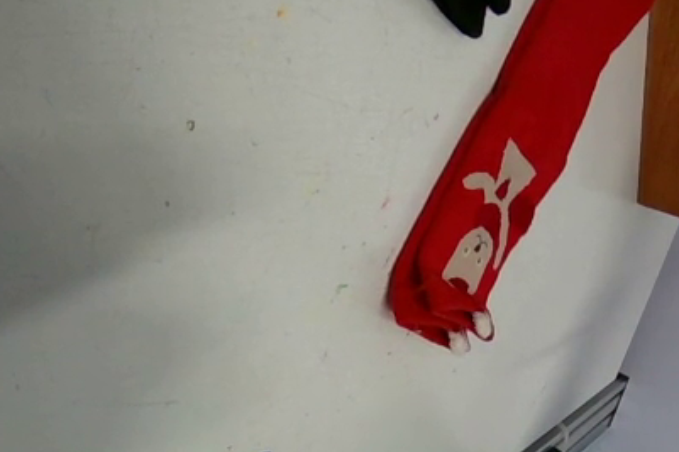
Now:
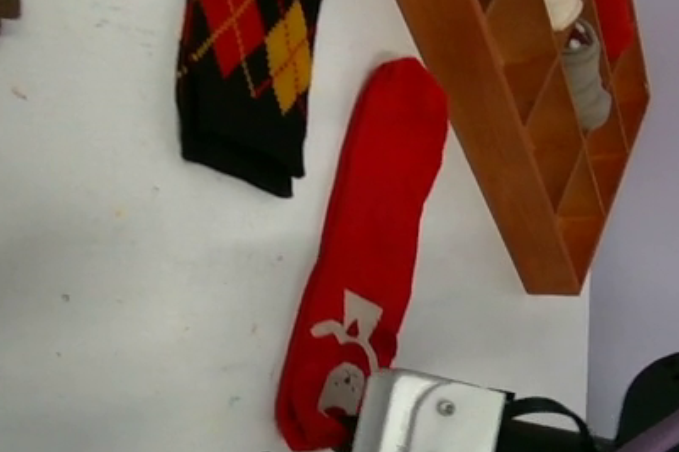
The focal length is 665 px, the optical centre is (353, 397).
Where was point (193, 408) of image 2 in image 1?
[300, 292]
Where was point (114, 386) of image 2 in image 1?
[222, 255]
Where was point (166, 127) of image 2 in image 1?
out of view
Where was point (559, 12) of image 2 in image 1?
out of view
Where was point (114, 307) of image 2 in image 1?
[246, 149]
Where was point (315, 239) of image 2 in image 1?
[478, 98]
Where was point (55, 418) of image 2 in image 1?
[148, 289]
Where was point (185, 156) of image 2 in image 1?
out of view
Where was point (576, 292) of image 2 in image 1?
out of view
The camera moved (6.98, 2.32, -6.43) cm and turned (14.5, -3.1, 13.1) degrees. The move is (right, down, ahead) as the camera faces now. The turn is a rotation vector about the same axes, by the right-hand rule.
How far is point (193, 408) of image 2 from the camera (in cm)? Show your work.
In image 1: (300, 292)
Lens distortion: small
Without the rotation = (300, 292) rotated by (-14.5, 3.1, -13.1) degrees = (333, 471)
Shift in x = 333 - 193 = 140 px
Pixels from centre = 333 - 353 = -20 px
Depth = (focal length * move right - pixels from centre * move ahead) / shift = (665 * 6.98 - (-20) * (-6.43)) / 140 = (4641.7 - 128.6) / 140 = 4513.1 / 140 = 32.2 cm
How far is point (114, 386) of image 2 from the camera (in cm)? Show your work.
In image 1: (222, 255)
Lens distortion: small
Without the rotation = (222, 255) rotated by (-14.5, 3.1, -13.1) degrees = (252, 453)
Shift in x = 252 - 114 = 138 px
Pixels from centre = 252 - 353 = -101 px
Depth = (focal length * move right - pixels from centre * move ahead) / shift = (665 * 6.98 - (-101) * (-6.43)) / 138 = (4641.7 - 649.43) / 138 = 3992.27 / 138 = 28.9 cm
